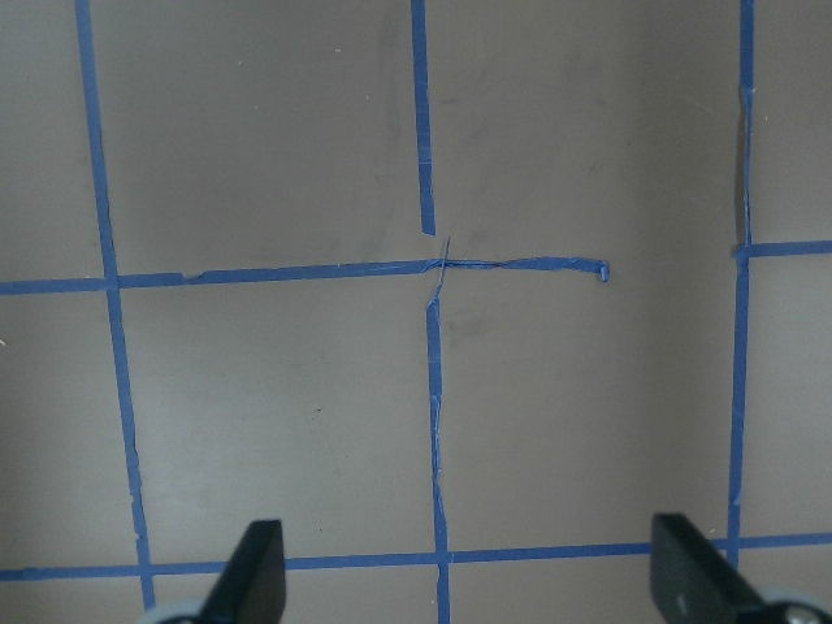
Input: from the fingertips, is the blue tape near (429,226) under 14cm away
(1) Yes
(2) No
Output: (2) No
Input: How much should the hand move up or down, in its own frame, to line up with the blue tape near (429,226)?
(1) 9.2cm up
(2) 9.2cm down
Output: (1) 9.2cm up
